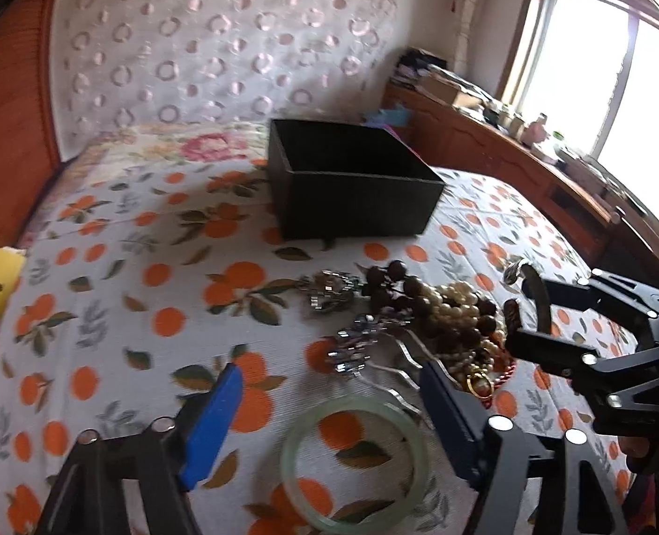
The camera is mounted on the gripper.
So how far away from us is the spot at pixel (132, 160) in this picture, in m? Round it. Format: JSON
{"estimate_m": 0.79}
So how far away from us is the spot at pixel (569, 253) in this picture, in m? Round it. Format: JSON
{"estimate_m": 0.32}
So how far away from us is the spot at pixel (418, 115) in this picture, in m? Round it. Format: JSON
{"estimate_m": 1.71}
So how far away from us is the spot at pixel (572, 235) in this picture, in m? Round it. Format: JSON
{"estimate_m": 0.93}
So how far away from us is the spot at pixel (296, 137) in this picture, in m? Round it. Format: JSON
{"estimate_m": 0.27}
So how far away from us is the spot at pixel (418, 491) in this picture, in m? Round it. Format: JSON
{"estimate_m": 0.10}
